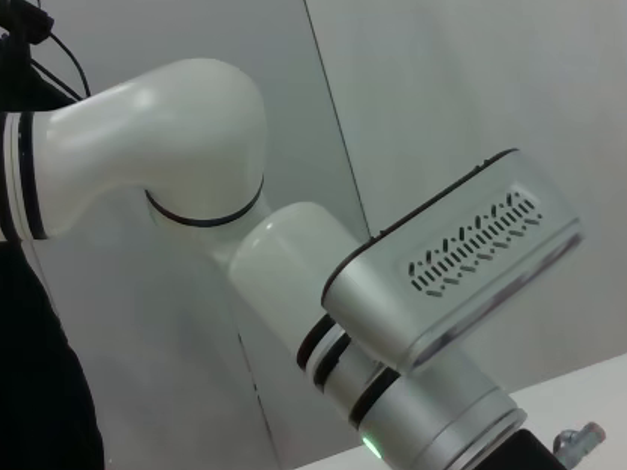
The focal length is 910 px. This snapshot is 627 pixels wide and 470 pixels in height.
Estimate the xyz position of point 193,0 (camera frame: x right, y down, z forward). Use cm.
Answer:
(-25.6, -50.3, 199.0)

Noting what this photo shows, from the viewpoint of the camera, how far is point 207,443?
2.094m

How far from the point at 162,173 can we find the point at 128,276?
1.607 meters

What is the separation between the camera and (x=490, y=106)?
1.346 meters

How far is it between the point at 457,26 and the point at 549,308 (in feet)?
1.462

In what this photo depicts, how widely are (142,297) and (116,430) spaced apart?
0.997 ft

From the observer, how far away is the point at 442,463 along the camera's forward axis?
0.378 metres

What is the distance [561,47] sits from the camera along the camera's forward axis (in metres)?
1.124

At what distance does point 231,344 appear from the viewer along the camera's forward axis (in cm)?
207.8

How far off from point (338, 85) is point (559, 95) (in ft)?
3.067

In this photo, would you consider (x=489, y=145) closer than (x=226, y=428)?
Yes

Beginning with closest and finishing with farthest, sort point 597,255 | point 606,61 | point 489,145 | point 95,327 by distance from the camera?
point 606,61
point 597,255
point 489,145
point 95,327

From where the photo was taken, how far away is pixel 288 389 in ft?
6.959

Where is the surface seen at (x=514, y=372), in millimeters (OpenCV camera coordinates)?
(342, 235, 1537)

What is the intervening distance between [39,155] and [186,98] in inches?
2.90

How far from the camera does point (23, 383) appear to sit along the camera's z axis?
1.340 meters

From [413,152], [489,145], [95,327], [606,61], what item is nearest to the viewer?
[606,61]

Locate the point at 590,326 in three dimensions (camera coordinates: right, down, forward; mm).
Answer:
(382, 126, 1249)

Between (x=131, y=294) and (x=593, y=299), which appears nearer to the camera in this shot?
(x=593, y=299)

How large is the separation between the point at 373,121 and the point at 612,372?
1.152 metres

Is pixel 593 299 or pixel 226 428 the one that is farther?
pixel 226 428

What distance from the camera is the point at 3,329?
4.258 feet

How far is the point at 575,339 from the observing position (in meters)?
1.301
